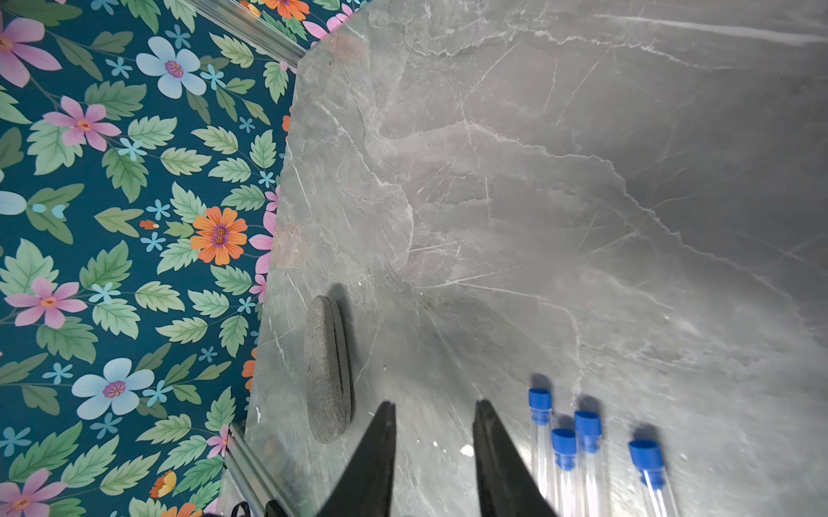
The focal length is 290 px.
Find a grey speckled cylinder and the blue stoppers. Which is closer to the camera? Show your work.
Grey speckled cylinder: pixel (327, 372), depth ≈ 34.0 cm
Blue stoppers: pixel (588, 425), depth ≈ 18.6 cm
Depths: 18.6 < 34.0
Closer: blue stoppers
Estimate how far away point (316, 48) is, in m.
0.56
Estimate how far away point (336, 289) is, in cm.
40.9
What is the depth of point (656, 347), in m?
0.18
